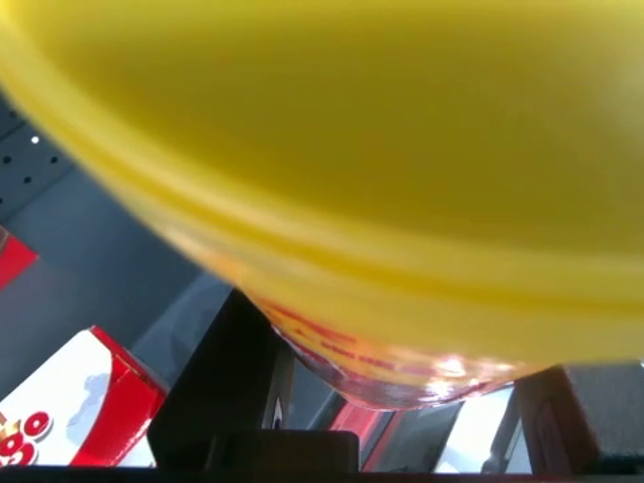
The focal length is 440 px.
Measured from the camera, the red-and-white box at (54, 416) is 170 millimetres away.
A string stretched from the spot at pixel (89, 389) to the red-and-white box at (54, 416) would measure 14 millimetres.
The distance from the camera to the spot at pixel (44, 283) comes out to 338 millimetres.
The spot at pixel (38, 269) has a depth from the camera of 344 millimetres.
